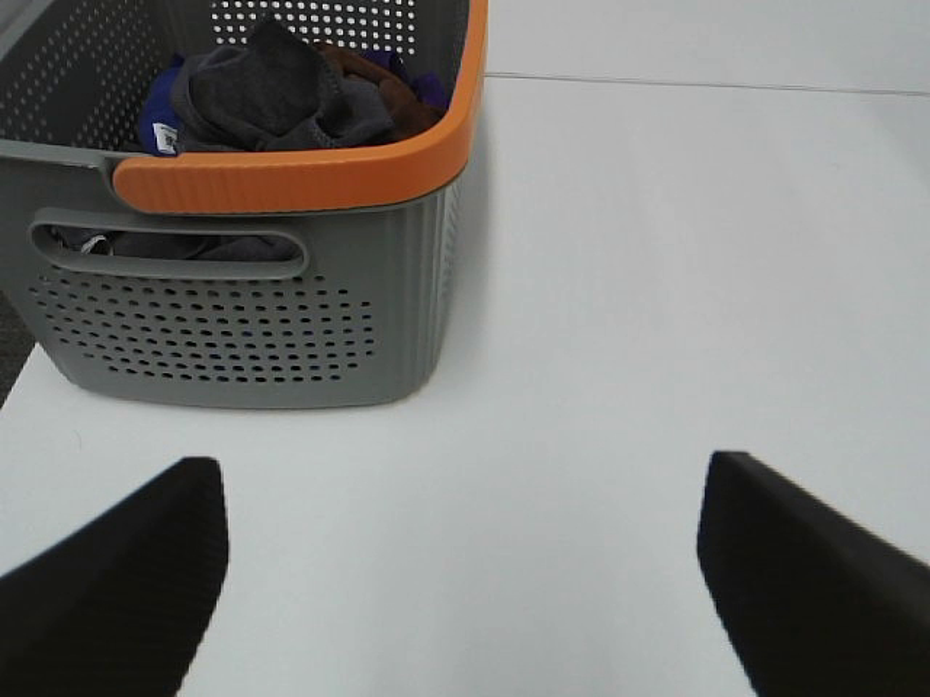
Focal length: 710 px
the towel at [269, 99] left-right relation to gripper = left
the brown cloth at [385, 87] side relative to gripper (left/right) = left
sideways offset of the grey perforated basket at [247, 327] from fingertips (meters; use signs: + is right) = -0.105
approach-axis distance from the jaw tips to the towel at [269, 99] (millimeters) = 386
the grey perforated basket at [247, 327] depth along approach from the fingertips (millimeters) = 238
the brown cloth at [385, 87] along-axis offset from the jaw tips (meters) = 0.441
